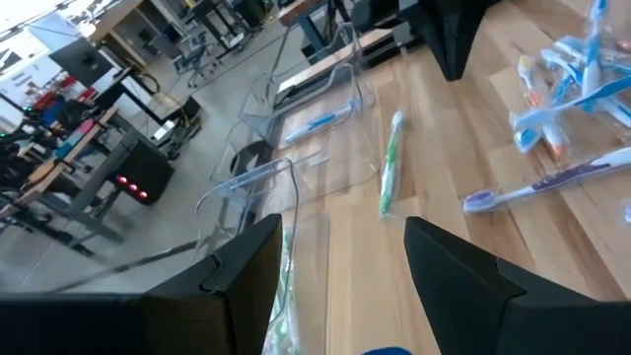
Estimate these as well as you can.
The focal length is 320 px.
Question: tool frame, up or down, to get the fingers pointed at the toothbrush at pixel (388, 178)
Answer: The gripper should go down.

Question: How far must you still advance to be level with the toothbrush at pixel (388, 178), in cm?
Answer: 30.0 centimeters from the fingertips.

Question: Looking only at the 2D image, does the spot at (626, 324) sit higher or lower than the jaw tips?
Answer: In the 2D image, the spot at (626, 324) appears lower than the jaw tips.

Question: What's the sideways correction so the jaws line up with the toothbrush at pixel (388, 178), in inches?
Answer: It's 3.2 inches to the right.

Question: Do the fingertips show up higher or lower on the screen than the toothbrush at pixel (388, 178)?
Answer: The fingertips are lower in the frame.

